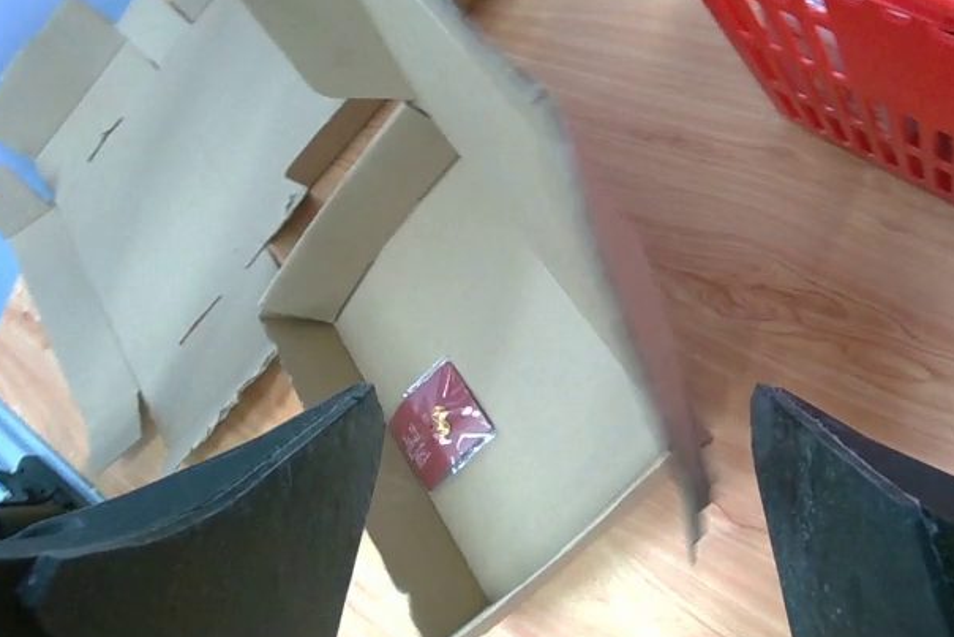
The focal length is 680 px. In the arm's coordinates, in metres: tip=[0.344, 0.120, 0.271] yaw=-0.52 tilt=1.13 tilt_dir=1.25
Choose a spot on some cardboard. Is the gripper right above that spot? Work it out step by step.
Cardboard: at (447, 264)
Where the gripper would land: (732, 440)
Error right in the image ≈ -0.192 m
Error up in the image ≈ 0.125 m
Image right, in the arm's axes = (cos(yaw), sin(yaw)) = (cos(-0.52), sin(-0.52)) = (0.868, -0.497)
Image up, in the arm's axes = (-sin(yaw), cos(yaw)) = (0.497, 0.868)
Move = error right × image right + error up × image up = -0.192 × (0.868, -0.497) + 0.125 × (0.497, 0.868) = (-0.105, 0.204) m
New position = tip + move = (0.344, 0.120) + (-0.105, 0.204) = (0.239, 0.324) m
Length of the move = √((-0.105)² + 0.204²) = 0.229 m
Lined up (within 0.02 m)? 0.229 ≥ 0.02, so no
